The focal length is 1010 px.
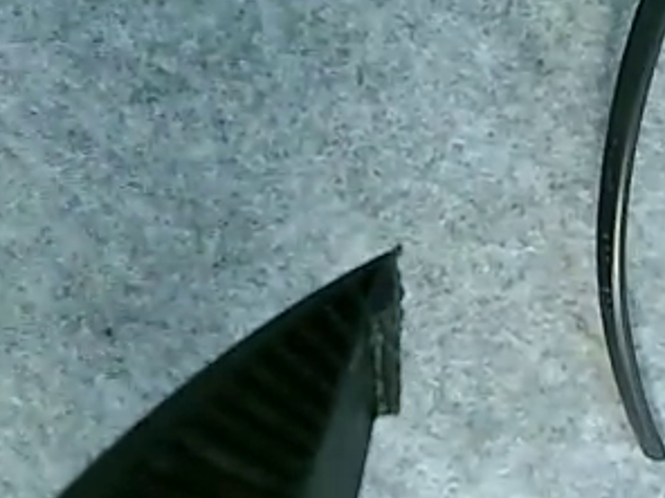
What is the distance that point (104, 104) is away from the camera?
0.728 feet

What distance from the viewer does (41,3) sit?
21.6 cm

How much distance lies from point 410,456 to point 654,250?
0.247 feet

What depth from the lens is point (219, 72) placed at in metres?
0.215

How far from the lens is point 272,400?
0.111 m

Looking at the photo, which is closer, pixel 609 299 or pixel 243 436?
pixel 243 436

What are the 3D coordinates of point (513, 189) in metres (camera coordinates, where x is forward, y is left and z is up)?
(0.215, -0.039, 0.013)

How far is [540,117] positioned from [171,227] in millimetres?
85

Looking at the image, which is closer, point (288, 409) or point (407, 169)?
point (288, 409)

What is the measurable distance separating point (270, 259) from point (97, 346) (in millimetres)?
46

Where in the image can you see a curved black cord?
[621,151]

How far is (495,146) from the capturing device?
0.212 m

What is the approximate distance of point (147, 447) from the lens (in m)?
0.102

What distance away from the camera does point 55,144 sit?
22.7 centimetres

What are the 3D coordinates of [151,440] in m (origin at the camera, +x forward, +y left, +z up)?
(0.103, 0.017, -0.018)

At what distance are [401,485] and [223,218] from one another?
7.6 centimetres

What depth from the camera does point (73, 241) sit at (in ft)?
0.772
